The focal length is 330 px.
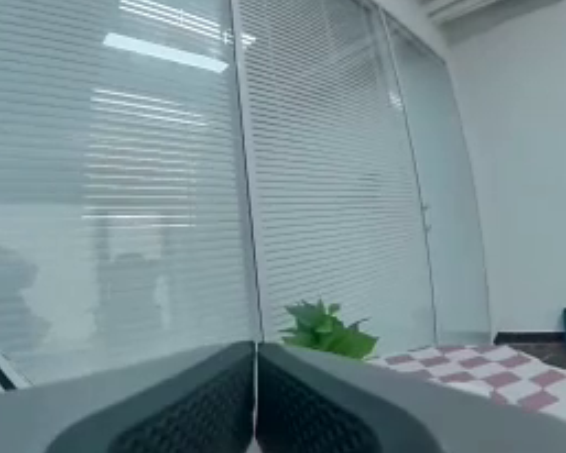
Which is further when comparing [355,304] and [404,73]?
[404,73]

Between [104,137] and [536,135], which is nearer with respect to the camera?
[104,137]

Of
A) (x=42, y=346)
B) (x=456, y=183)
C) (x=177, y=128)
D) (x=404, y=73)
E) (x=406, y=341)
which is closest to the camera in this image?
(x=42, y=346)

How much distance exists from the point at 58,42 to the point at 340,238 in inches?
38.87

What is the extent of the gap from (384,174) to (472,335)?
1.36 meters

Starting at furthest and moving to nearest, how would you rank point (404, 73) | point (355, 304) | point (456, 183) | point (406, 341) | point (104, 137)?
1. point (456, 183)
2. point (404, 73)
3. point (406, 341)
4. point (355, 304)
5. point (104, 137)

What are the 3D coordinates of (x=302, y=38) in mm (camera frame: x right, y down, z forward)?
(81, -706, 1129)

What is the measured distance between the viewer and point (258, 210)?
34.55 inches

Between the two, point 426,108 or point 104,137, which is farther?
point 426,108

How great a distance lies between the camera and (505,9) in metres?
2.13

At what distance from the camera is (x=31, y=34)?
52.9 centimetres

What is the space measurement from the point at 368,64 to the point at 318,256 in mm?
991

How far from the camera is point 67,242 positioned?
0.58 m

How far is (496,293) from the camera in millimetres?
2390

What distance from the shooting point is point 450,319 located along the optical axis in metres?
1.74

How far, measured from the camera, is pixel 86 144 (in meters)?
0.62

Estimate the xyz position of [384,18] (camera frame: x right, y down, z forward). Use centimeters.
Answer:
(59.3, -116.9, 163.6)

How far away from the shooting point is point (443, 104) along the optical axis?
6.969ft

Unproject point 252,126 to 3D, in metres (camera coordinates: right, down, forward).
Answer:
(-0.086, -0.280, 0.898)

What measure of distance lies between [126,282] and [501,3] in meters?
3.28

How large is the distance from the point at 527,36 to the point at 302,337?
2906mm

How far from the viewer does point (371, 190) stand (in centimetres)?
130.3

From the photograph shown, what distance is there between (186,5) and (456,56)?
257.0 cm
